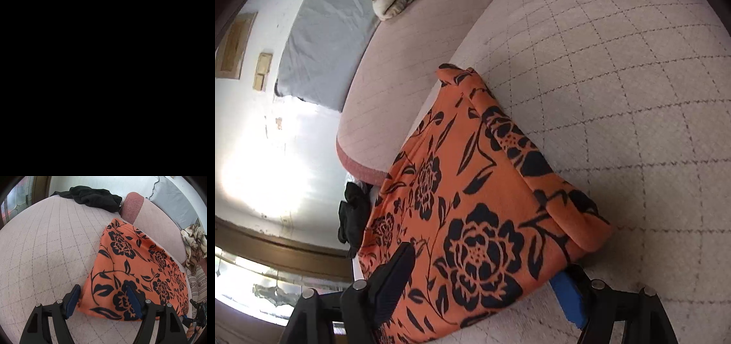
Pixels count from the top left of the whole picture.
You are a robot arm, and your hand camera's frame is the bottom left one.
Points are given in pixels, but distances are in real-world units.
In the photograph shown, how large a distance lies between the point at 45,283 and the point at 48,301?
0.029 metres

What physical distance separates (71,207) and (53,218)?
115mm

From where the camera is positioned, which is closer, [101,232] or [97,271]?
[97,271]

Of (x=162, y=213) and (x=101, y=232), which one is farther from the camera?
(x=162, y=213)

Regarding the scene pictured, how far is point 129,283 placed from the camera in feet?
0.424

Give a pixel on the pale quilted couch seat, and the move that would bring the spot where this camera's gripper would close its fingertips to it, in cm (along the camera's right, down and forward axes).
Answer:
[45, 247], offset (-12.3, -7.2, 0.3)

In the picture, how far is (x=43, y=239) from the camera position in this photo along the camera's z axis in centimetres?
14.1

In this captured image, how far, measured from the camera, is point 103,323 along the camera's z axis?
0.101m

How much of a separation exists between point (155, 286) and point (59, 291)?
19.2 centimetres

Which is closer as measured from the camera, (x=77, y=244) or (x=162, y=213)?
(x=77, y=244)

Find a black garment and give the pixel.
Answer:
[93, 200]

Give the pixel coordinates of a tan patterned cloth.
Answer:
(194, 244)

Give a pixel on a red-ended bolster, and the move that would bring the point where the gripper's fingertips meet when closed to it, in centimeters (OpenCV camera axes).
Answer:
(132, 207), offset (16.8, -37.1, 22.3)

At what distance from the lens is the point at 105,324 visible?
0.101 m

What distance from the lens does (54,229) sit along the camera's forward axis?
0.168 metres

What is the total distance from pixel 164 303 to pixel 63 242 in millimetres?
277

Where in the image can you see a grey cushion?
[177,198]

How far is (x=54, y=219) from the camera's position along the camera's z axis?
0.626 feet

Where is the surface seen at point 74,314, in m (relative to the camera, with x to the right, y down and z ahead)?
(-0.043, 0.073, 0.095)

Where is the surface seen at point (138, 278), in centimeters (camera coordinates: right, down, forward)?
(6.8, 2.7, 14.4)

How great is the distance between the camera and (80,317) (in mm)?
95

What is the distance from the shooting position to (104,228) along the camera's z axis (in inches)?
9.54
